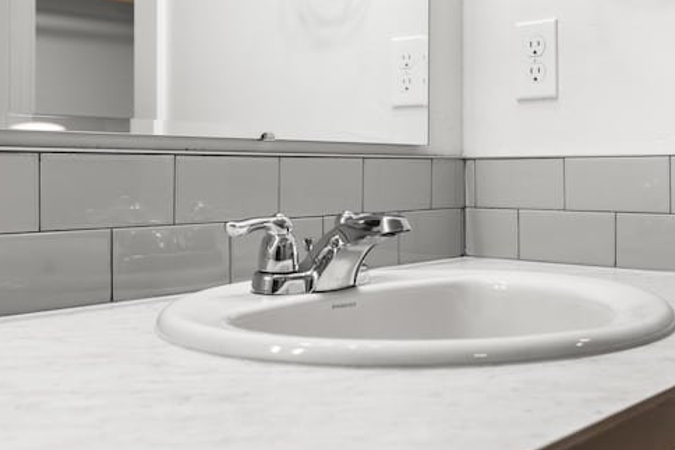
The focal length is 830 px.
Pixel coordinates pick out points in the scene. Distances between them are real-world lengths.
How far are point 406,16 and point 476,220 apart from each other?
0.39 meters

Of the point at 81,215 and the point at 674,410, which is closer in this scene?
the point at 674,410

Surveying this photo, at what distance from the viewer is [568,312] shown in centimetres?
103

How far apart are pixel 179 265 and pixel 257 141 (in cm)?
21

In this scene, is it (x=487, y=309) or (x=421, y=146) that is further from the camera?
(x=421, y=146)

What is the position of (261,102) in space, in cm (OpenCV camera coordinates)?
(-11, -17, 115)

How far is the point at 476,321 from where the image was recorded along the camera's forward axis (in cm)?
114

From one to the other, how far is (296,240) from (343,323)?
0.21 m

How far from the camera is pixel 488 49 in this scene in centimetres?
148

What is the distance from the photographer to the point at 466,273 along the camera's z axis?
1150 mm

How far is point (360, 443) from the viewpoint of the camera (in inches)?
18.5

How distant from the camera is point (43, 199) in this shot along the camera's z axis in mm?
906

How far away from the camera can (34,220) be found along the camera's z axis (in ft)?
2.95

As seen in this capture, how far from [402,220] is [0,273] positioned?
0.43 metres

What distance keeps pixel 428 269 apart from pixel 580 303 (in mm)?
265

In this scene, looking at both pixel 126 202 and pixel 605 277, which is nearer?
pixel 126 202

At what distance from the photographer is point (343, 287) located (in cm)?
101

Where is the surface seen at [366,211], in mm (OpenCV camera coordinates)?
(45, -22, 1296)

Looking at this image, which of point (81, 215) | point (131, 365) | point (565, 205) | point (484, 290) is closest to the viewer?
point (131, 365)

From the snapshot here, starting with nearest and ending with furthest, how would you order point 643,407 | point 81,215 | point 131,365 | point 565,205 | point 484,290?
1. point 643,407
2. point 131,365
3. point 81,215
4. point 484,290
5. point 565,205

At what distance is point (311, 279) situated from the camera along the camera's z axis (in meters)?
0.97

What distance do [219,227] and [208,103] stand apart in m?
0.16

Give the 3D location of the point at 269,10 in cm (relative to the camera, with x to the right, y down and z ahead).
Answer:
(-10, -31, 118)
